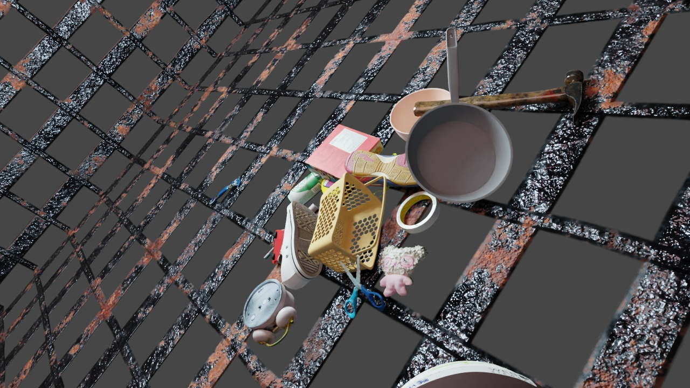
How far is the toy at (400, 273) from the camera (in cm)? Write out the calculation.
Opposite edges: (402, 247), (402, 296)
Physical size ≈ 9.3 cm
Apparent size = 296 - 247 = 49 px
Focal length ≈ 490 px
Depth = focal length × physical size / apparent size = 490 × 9.3 / 49 = 93.0 cm
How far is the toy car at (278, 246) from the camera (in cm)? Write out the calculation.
Opposite edges: (280, 229), (275, 263)
Physical size ≈ 8.6 cm
Apparent size = √((280 - 275)² + (263 - 229)²) = 34 px
Depth = focal length × physical size / apparent size = 490 × 8.6 / 34 = 123.9 cm
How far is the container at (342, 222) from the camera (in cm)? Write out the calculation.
Opposite edges: (355, 176), (337, 272)
Physical size ≈ 20.2 cm
Apparent size = √((355 - 337)² + (272 - 176)²) = 98 px
Depth = focal length × physical size / apparent size = 490 × 20.2 / 98 = 101.0 cm
